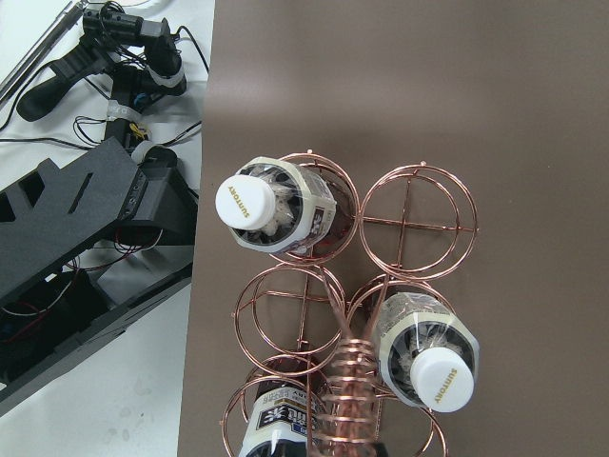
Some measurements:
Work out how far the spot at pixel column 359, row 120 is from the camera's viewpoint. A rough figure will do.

45 cm

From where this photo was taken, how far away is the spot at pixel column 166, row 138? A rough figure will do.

57 cm

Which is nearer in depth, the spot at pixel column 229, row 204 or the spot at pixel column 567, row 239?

The spot at pixel column 229, row 204

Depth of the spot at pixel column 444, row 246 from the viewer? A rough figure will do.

44 cm

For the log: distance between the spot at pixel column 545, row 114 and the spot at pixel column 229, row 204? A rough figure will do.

35 cm

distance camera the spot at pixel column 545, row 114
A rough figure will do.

43 cm

